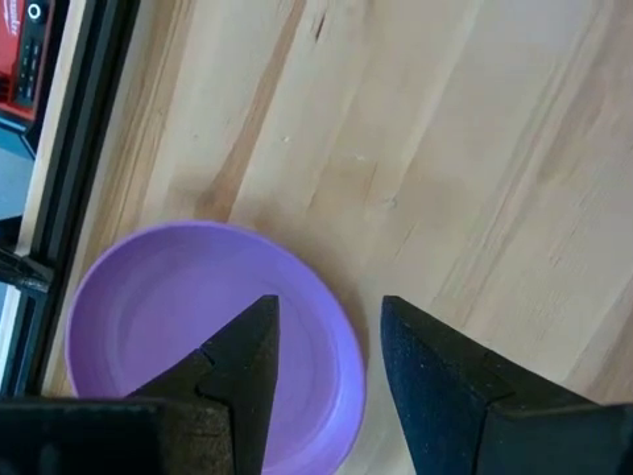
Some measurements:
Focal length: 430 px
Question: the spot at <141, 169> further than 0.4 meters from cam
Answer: No

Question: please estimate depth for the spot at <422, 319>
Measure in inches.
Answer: It's roughly 3.6 inches from the lens.

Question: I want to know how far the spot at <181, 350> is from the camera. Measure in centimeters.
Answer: 28.9 centimeters.

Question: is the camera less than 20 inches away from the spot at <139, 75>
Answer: Yes

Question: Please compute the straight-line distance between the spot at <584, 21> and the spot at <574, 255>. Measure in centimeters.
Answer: About 12.1 centimeters, straight-line.

